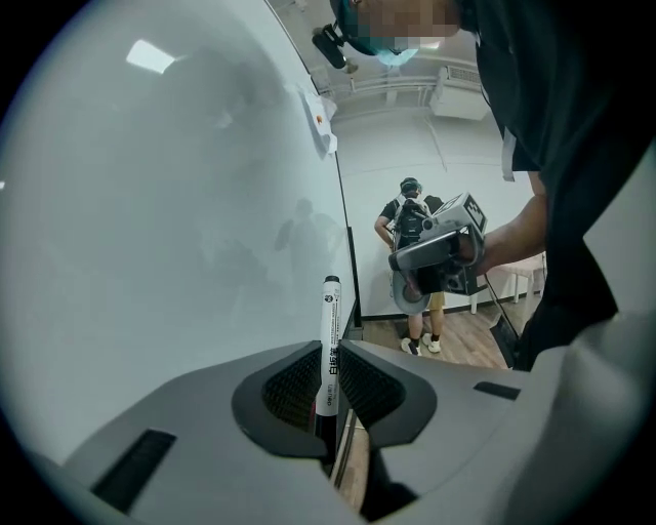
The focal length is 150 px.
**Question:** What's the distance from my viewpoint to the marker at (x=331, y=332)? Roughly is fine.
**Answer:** 104 mm

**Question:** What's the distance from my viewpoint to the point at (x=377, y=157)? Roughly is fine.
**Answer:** 1829 mm

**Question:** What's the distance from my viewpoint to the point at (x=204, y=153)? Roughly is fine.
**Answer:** 63 mm

